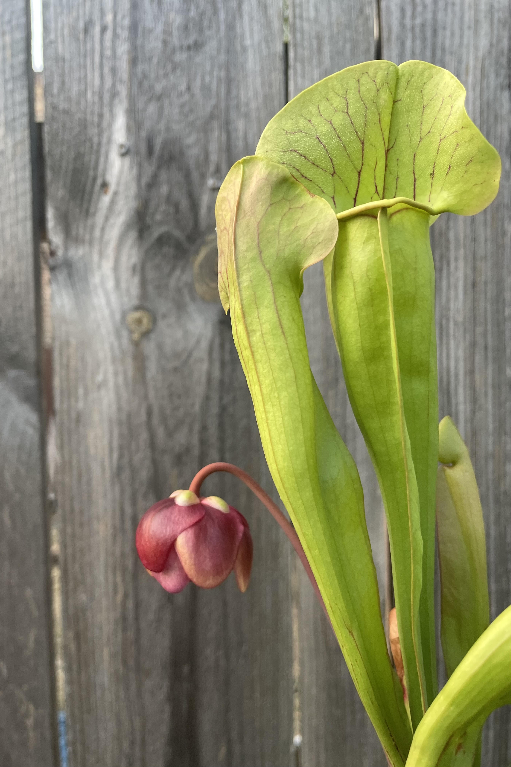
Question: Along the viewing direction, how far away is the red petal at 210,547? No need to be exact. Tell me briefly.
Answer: Approximately 229 mm.

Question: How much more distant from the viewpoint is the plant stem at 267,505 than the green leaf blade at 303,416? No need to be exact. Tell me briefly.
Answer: The plant stem at 267,505 is 38 mm farther back.

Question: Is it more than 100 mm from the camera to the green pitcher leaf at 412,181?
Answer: yes

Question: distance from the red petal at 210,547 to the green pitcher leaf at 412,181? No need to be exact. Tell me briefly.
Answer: That's roughly 164 mm.

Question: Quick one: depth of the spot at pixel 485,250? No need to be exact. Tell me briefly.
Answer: About 337 mm.

